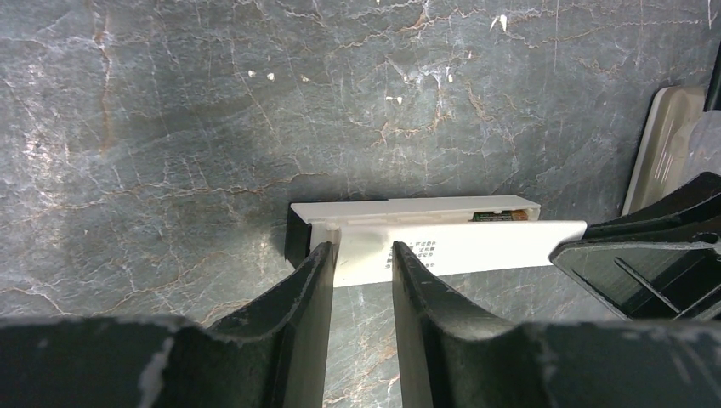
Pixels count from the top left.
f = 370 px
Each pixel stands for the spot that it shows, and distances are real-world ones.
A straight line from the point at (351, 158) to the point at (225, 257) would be 0.070 meters long.
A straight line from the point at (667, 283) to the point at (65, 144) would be 0.291 meters long.
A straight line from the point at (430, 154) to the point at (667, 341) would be 0.163 meters long.
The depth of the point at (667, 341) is 0.033 meters.
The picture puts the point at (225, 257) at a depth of 0.154 meters.
